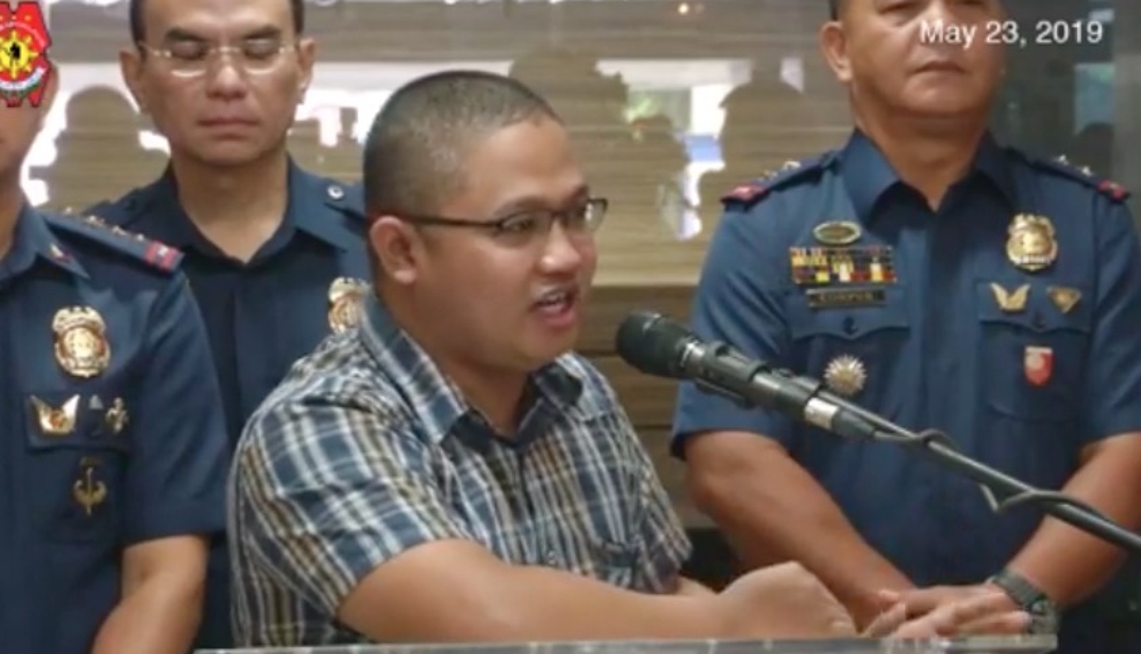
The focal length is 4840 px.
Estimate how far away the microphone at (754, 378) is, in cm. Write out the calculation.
Edge pixels: (617, 330), (869, 413)
Physical size across the line of sight ≈ 22.1 cm
Apparent size = √((869 − 617)² + (413 − 330)²) = 265 px
Distance from the camera = focal length × physical size / apparent size = 4840 × 22.1 / 265 = 403.6 cm
